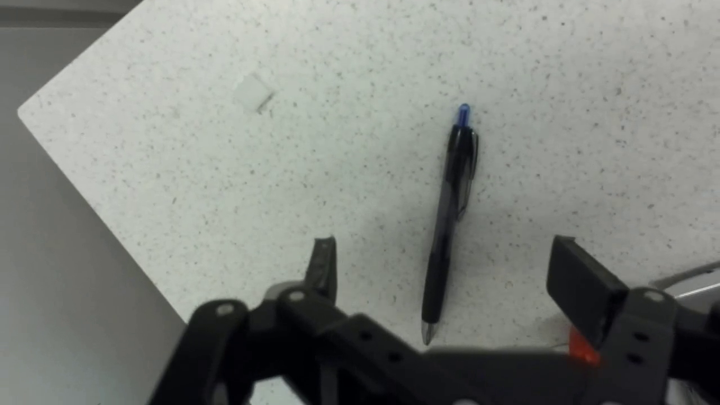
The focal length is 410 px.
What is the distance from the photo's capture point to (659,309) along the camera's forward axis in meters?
0.110

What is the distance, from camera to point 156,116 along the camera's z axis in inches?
8.92

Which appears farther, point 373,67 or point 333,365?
point 373,67

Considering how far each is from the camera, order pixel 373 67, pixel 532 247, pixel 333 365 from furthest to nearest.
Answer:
pixel 532 247
pixel 373 67
pixel 333 365

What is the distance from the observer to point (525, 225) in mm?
216

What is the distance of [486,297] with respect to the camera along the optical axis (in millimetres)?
235

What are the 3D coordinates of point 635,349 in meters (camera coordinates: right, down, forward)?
(0.058, 0.031, 0.088)

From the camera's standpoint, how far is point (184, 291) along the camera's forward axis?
26.9cm

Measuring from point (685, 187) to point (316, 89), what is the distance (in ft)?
0.603

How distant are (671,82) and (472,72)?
0.086 metres

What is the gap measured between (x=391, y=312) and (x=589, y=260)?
0.134m

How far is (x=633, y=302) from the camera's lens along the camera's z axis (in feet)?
0.370

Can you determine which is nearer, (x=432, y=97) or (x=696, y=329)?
(x=696, y=329)

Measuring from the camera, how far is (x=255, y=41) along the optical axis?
0.204m

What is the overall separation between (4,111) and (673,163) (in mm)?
467

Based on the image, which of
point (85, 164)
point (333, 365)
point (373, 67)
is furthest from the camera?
point (85, 164)

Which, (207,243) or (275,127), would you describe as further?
(207,243)

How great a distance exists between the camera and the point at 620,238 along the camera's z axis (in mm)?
211

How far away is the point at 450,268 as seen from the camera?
0.763ft

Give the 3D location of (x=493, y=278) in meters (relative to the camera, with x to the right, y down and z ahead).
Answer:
(0.073, 0.042, 0.230)

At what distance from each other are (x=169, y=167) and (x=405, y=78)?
142 millimetres

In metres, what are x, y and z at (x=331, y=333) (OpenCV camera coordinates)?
(-0.007, 0.029, 0.093)

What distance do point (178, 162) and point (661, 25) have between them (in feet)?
0.802
